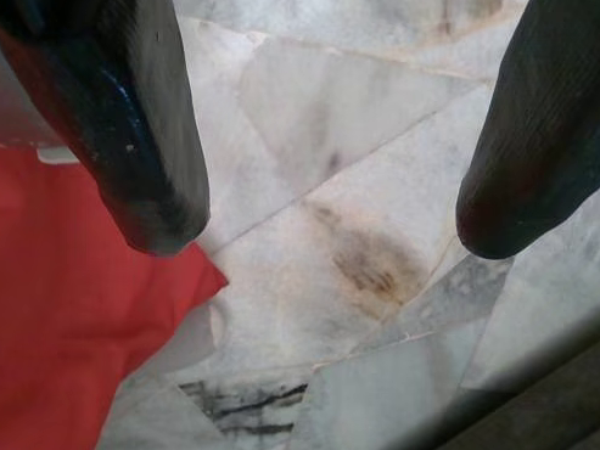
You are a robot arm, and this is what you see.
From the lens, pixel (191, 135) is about 86 mm away.
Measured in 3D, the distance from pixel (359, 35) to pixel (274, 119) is 153 mm.
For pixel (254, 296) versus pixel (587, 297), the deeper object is pixel (587, 297).
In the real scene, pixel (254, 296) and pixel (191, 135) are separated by 633 mm, point to point.
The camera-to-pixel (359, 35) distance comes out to 624 mm.
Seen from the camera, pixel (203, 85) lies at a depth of 594 mm.
